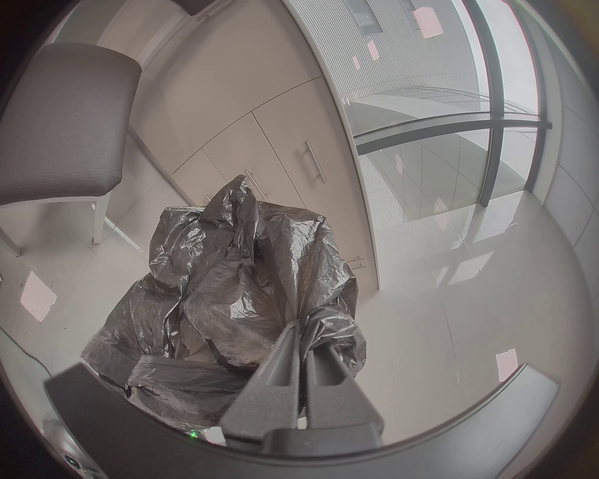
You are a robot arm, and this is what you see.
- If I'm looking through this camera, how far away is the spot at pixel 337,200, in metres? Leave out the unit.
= 0.586
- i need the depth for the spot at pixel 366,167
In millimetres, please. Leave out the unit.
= 952
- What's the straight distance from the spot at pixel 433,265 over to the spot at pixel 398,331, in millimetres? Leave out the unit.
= 557
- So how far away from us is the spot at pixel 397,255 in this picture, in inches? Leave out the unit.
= 46.7
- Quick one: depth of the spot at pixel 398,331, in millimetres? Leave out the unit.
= 843
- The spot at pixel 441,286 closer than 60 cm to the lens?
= No.
